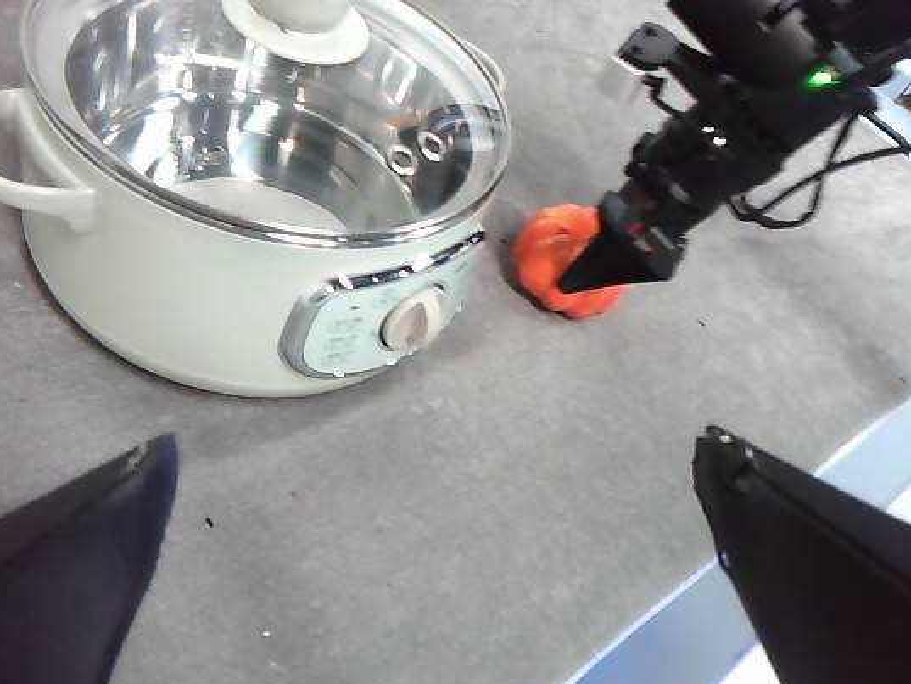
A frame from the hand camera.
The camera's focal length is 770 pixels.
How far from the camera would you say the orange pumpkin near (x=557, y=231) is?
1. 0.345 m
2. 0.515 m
2.

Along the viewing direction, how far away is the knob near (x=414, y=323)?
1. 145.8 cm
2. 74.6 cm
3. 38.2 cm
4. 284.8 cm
3.

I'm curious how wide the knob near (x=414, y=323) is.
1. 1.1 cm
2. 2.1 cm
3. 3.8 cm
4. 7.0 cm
3.

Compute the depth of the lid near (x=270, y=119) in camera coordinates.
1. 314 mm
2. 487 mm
2.

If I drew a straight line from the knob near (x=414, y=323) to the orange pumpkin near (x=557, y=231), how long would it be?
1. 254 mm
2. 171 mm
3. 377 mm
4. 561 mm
2.

